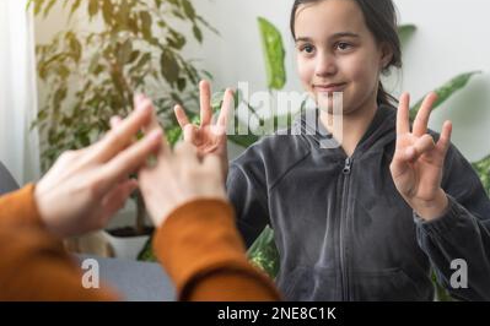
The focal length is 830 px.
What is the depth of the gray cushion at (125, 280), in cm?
194.2
